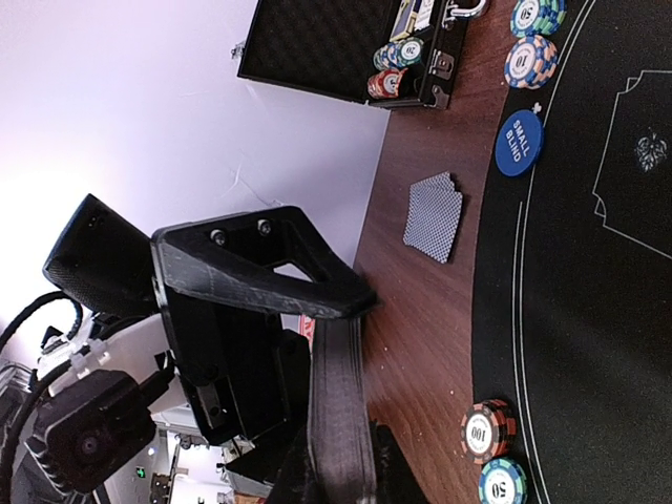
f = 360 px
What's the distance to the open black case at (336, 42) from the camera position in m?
I'd estimate 0.489 meters.
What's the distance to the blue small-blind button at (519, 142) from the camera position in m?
I'd estimate 0.216 meters.
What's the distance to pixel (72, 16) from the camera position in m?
I'd estimate 0.405 meters.
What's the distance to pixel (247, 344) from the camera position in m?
I'd estimate 0.164 meters.
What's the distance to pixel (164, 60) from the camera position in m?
I'd estimate 0.476 meters.
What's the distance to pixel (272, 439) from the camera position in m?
I'd estimate 0.169 meters.
